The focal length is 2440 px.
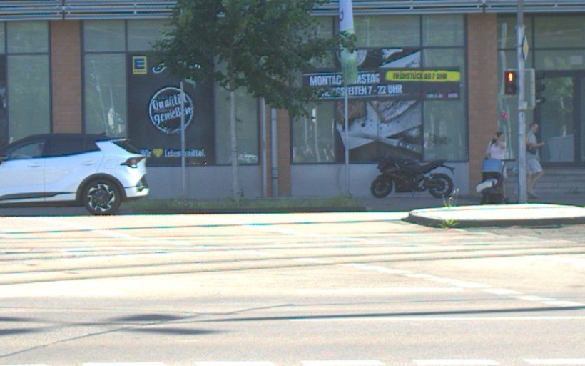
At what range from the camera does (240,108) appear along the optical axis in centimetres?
6310

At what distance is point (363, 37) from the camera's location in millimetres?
54799

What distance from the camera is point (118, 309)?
63.6ft

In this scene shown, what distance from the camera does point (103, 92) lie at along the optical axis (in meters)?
63.0

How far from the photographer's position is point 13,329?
1746 cm

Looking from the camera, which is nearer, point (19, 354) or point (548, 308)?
point (19, 354)

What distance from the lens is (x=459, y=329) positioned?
17.7 m

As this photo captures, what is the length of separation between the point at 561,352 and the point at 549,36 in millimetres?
39124

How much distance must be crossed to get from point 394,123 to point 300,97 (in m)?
8.75

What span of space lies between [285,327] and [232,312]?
124cm

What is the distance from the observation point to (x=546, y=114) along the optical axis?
54.8 m

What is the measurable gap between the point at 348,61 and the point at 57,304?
4372 centimetres

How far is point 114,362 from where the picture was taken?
15273 mm

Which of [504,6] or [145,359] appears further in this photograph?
[504,6]

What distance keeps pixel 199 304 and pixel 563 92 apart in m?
46.1

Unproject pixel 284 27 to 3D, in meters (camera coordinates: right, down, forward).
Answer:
(-0.17, -3.37, 53.57)

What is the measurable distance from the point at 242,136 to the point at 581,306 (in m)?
43.5

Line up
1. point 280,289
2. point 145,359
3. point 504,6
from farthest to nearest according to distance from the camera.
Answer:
point 504,6 → point 280,289 → point 145,359

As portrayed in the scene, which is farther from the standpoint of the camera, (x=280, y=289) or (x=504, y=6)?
(x=504, y=6)

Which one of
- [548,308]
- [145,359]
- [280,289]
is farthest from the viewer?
[280,289]

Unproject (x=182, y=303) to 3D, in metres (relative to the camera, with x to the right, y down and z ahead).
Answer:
(-0.91, 0.99, 20.23)

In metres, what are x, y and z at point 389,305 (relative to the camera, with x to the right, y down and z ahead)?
(0.79, 1.00, 20.18)

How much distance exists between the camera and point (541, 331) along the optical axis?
58.2ft
